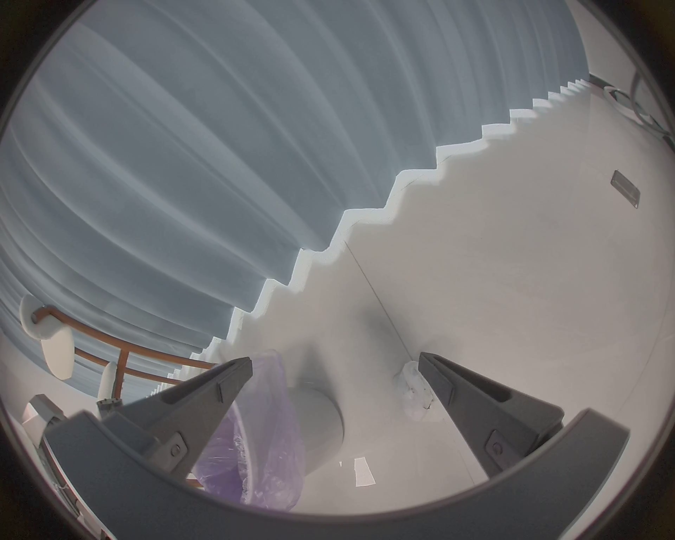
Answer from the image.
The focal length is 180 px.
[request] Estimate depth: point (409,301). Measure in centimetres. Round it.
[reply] 36 cm
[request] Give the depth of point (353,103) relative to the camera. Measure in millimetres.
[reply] 295 mm
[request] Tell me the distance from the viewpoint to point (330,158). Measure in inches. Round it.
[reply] 16 in
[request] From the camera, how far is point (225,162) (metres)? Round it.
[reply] 0.31 m
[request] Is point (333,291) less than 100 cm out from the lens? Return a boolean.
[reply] true
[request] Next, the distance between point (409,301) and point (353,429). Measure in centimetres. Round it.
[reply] 29 cm
